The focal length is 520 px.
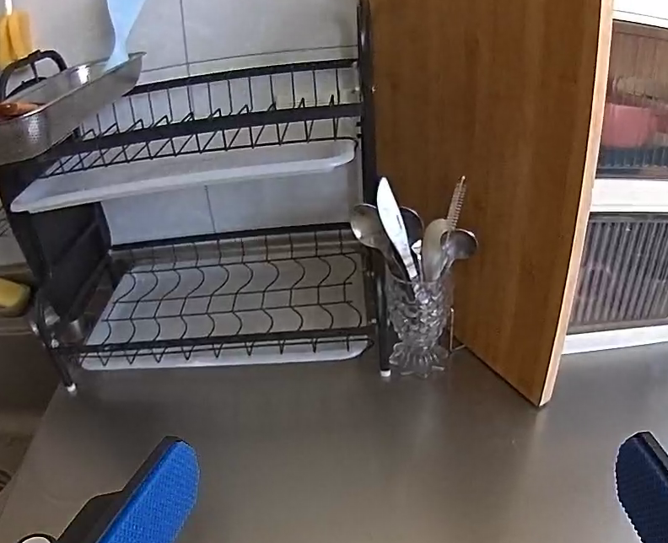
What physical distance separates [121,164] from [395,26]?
13.03 inches

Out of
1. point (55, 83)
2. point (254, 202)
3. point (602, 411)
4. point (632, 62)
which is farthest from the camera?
point (254, 202)

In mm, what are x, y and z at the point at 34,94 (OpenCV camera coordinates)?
(-363, -211, 520)

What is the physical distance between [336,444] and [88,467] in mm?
275

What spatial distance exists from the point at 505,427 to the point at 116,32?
647 millimetres

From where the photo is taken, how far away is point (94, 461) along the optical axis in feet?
1.628

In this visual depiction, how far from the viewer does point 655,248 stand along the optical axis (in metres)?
0.501

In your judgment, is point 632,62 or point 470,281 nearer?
point 632,62

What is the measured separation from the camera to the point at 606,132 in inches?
17.27

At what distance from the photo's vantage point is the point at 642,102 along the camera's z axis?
0.422 meters

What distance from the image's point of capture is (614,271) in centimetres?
52.0

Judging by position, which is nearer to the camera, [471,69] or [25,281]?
[471,69]

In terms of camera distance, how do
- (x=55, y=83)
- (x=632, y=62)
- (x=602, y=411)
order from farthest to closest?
(x=55, y=83), (x=602, y=411), (x=632, y=62)

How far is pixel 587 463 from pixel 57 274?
642mm

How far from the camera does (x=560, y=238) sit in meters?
0.413

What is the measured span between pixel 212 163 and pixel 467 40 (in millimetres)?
262

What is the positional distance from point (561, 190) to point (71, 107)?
452mm

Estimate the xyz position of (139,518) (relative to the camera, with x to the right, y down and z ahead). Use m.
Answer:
(-0.038, 0.045, 0.085)

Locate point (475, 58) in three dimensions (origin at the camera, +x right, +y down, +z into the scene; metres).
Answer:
(0.125, -0.199, 0.440)

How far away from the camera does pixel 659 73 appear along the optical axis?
0.404 m

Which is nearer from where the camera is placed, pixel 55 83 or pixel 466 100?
pixel 466 100

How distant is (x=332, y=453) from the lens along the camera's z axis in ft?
1.605

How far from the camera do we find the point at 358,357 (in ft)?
1.999
